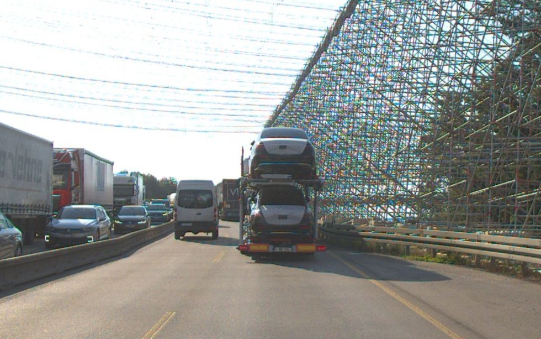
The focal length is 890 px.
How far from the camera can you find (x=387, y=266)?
23.3 metres

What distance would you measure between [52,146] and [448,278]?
2219 centimetres

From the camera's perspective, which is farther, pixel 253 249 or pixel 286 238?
pixel 286 238

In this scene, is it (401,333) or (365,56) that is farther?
(365,56)

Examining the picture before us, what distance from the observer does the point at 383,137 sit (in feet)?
180

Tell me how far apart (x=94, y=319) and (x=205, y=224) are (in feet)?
91.1

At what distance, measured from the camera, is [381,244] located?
32.0 m

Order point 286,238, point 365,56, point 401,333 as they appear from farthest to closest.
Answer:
point 365,56 > point 286,238 > point 401,333

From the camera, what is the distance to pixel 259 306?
45.7 ft

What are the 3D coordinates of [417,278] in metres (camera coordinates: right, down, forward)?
(3.23, 2.29, 19.42)

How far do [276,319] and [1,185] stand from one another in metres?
19.8

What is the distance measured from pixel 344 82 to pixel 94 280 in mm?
48572

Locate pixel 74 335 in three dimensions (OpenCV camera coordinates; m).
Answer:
(-2.32, 1.87, 10.57)

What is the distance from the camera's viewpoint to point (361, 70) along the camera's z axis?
189ft

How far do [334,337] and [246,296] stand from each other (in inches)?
194

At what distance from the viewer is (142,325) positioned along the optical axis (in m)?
11.5

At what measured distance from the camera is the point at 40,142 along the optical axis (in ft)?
115

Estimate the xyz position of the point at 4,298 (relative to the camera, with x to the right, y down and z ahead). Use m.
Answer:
(-4.41, 2.04, 14.90)

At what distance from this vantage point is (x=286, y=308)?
13.6 m

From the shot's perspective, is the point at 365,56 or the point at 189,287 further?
the point at 365,56

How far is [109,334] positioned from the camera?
35.2 feet

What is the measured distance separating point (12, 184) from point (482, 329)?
23.3 meters

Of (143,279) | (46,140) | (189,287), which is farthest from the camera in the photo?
(46,140)
